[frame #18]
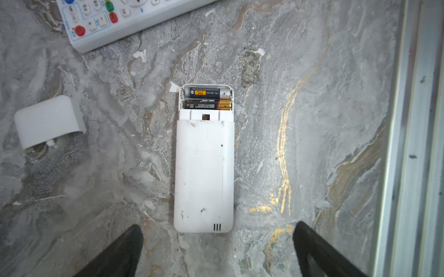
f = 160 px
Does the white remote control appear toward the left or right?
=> left
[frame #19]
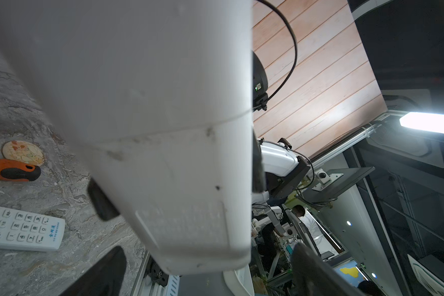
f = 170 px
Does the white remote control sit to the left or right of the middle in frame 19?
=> left
